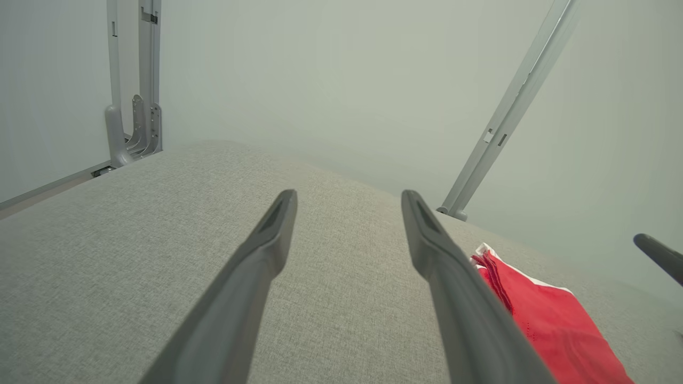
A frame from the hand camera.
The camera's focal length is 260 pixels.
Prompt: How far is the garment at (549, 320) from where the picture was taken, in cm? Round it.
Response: That's 23 cm.

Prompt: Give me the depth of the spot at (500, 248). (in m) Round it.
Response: I'd estimate 0.43 m.

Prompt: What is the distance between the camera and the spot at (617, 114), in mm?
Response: It's roughly 630 mm from the lens.

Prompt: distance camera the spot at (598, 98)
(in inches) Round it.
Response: Its depth is about 25 in.

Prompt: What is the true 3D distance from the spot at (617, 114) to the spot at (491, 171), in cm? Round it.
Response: Roughly 33 cm in a straight line.

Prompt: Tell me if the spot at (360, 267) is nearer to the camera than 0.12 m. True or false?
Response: false

